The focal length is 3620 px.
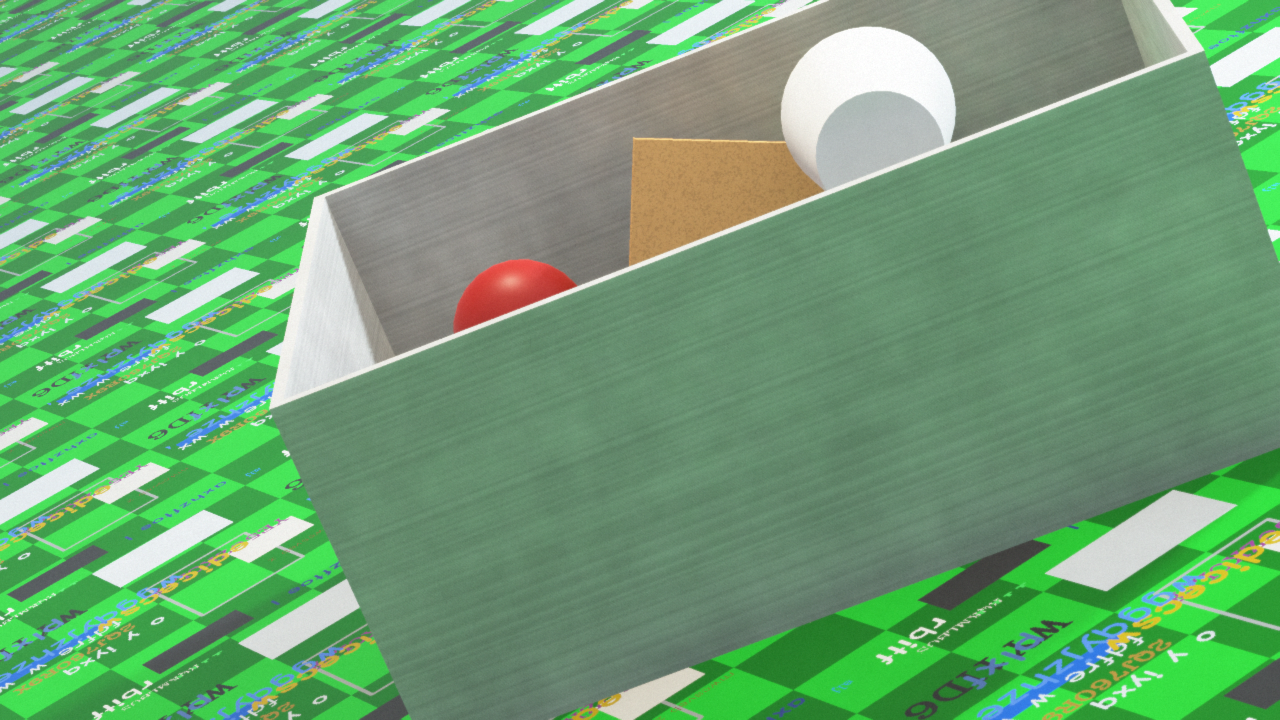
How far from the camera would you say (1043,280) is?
1454mm

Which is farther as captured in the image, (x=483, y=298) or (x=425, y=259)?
(x=425, y=259)

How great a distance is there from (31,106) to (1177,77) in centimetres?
183.6

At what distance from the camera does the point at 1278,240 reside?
5.553ft

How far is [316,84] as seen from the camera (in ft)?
9.07

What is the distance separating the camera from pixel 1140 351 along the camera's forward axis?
1465 millimetres

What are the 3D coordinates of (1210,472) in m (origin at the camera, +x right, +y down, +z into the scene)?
(0.234, 0.046, 1.483)

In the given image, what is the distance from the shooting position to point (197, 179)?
103.53 inches

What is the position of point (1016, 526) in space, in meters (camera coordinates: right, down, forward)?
(0.155, 0.068, 1.488)

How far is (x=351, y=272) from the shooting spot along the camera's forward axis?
1736 mm

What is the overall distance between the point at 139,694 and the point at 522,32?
1.03 m

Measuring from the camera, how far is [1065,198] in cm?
144.3

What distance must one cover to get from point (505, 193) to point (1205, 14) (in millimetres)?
512

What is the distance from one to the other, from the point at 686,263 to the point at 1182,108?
0.675 feet

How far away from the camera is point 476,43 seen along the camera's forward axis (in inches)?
105.69

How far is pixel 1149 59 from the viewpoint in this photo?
167.9cm

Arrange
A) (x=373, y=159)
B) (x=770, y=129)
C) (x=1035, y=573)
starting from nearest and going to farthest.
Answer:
1. (x=1035, y=573)
2. (x=770, y=129)
3. (x=373, y=159)

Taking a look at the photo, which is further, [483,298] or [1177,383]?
[483,298]

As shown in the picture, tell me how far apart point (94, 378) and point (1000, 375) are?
92.3cm

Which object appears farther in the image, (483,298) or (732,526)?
(483,298)

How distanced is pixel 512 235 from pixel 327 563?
18.9 cm

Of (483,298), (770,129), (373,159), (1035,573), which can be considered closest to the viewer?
(1035,573)

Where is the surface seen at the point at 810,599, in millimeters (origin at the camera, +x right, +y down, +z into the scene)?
(70, 99, 1497)
